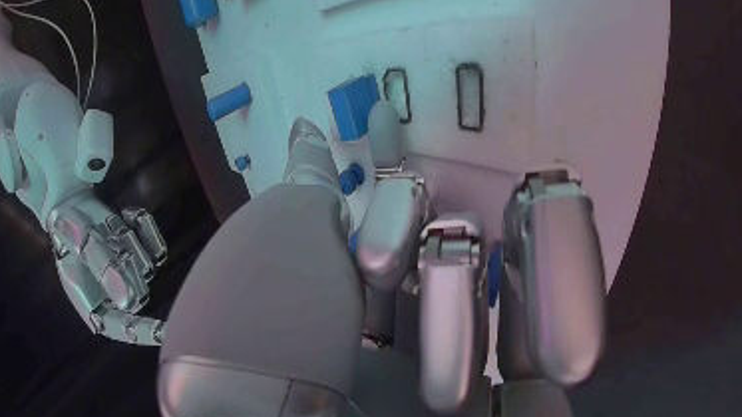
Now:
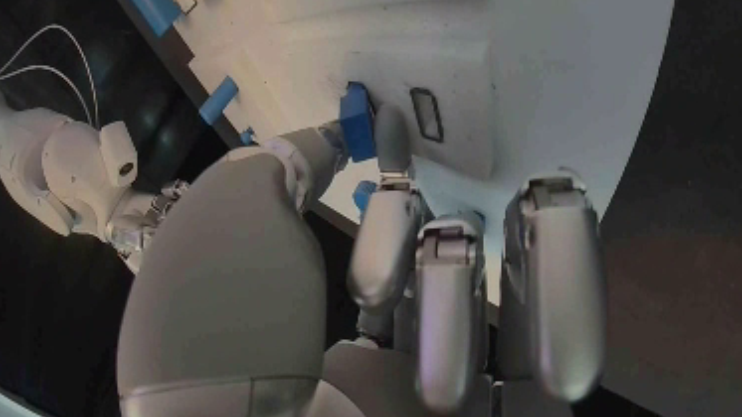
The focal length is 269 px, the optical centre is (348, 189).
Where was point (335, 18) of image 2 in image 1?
[385, 6]
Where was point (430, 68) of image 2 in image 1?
[481, 37]
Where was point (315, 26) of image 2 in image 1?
[361, 18]
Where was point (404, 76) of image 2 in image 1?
[453, 51]
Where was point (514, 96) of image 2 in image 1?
[554, 70]
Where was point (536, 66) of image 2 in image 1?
[573, 34]
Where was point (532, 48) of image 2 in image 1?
[569, 16]
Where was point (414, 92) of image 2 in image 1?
[460, 69]
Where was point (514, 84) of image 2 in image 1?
[554, 56]
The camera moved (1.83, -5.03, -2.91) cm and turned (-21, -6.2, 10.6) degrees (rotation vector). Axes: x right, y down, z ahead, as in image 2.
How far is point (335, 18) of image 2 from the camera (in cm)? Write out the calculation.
Same point in image 1: (385, 6)
Lens distortion: too large to triangulate
Estimated depth ≈ 11.3 cm
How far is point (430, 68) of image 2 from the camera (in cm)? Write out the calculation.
Same point in image 1: (481, 37)
Lens distortion: too large to triangulate
Estimated depth ≈ 9.0 cm
